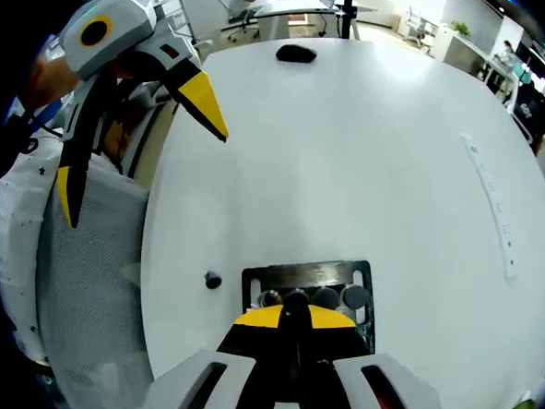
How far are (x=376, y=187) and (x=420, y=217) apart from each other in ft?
0.23

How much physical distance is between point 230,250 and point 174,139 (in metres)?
0.23

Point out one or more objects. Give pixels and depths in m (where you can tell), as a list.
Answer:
- vise (366,284)
- dark rubber stopper (295,304)
- loose stopper (212,278): 0.195 m

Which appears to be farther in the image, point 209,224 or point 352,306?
point 209,224

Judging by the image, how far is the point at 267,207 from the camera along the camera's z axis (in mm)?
233

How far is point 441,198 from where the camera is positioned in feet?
0.67

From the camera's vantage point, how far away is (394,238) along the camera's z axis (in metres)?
0.20

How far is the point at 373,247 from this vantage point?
195mm

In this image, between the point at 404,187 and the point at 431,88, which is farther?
the point at 431,88

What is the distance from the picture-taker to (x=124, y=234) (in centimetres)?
23.7

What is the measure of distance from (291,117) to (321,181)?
4.92 inches

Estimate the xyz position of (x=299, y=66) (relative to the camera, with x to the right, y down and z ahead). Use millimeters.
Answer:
(52, -310, 360)

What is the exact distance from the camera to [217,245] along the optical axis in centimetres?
22.3

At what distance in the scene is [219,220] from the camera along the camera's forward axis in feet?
0.77

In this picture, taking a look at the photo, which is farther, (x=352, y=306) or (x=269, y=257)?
(x=269, y=257)

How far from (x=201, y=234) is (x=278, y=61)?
0.42 metres

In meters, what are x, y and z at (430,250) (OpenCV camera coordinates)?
(0.194, 0.055, 0.180)

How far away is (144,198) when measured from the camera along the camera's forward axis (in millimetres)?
273
